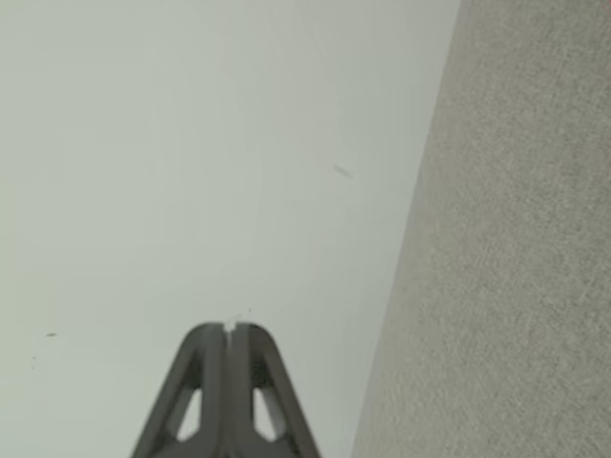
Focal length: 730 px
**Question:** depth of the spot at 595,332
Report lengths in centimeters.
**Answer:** 21.9

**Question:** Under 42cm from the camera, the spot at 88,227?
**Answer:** no

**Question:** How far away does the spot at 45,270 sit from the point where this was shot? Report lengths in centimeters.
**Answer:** 55.1

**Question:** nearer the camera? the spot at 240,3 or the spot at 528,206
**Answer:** spot at 528,206

